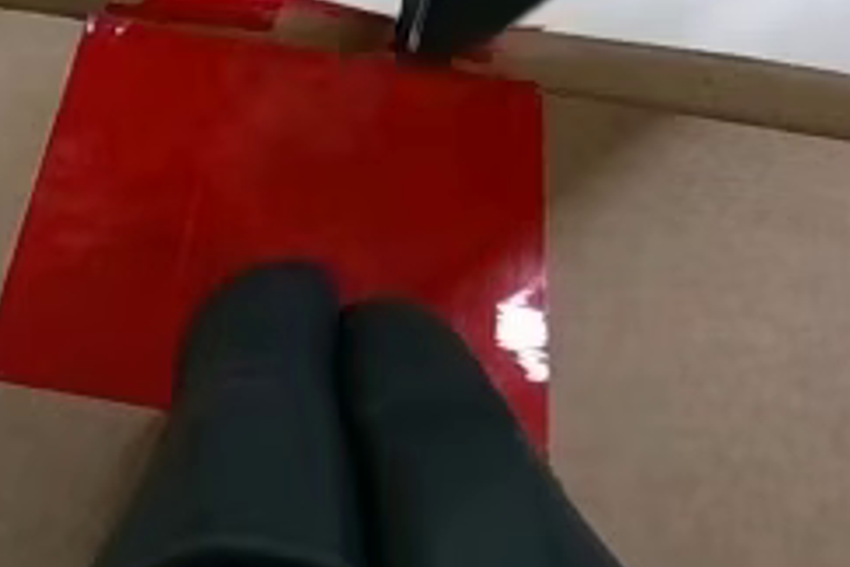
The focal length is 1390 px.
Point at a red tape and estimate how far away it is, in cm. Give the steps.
Pixel: (208, 155)
Edges: (34, 195), (542, 271)
Size in pixels = sqrt((542 - 34)^2 + (271 - 195)^2) = 514 px
Physical size: about 4.5 cm
Distance = focal length * physical size / size in pixels = 1390 * 4.5 / 514 = 12.2 cm
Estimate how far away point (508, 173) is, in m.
0.127
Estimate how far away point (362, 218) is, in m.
0.124
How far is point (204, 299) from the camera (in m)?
0.114
